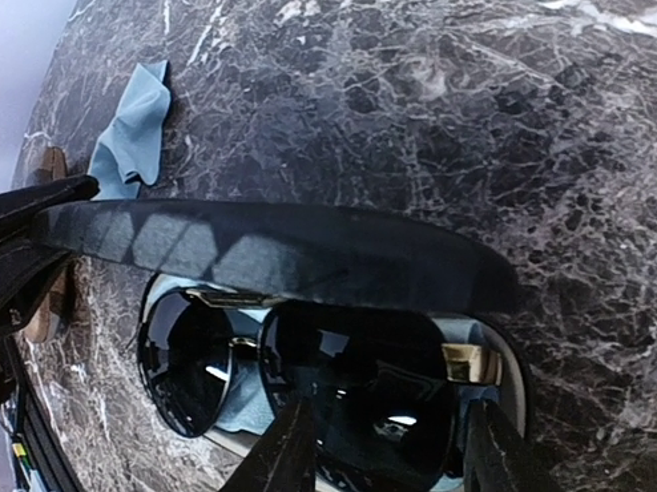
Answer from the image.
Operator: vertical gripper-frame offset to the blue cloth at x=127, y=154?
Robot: Up 11 mm.
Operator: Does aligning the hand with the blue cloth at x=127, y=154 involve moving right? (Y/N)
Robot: N.
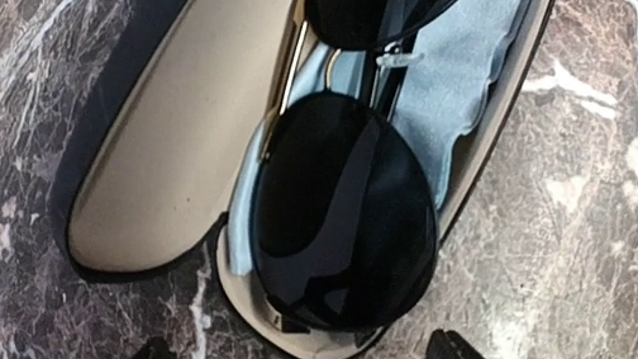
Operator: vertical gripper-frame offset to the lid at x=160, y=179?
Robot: Up 34 mm.
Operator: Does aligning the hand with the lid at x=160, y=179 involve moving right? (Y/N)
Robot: N.
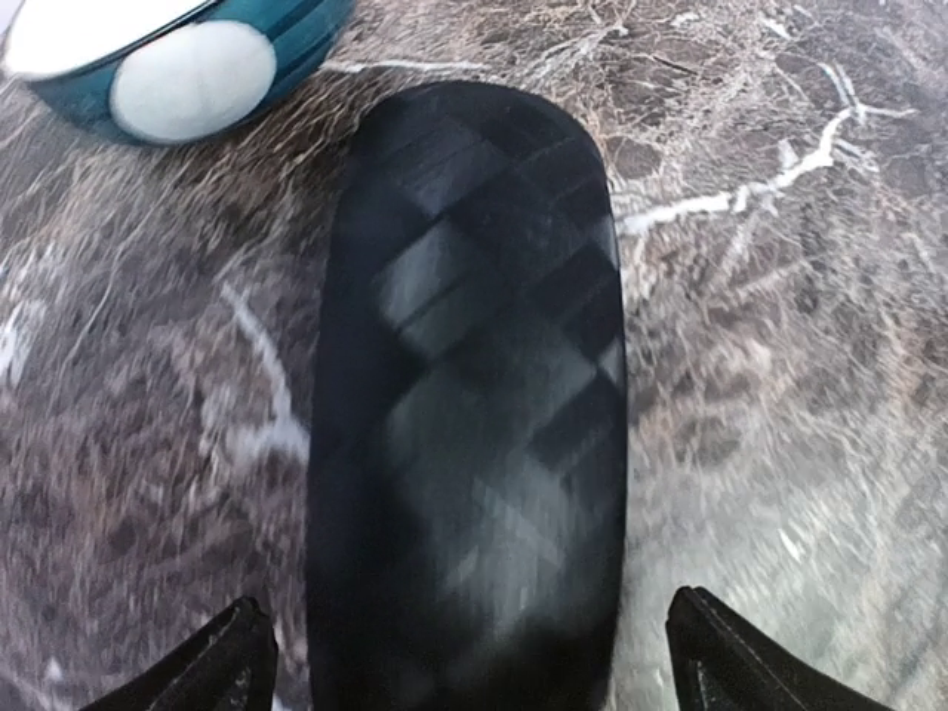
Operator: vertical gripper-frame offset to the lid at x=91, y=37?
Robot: Up 123 mm.
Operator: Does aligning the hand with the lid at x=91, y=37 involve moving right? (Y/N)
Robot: N.
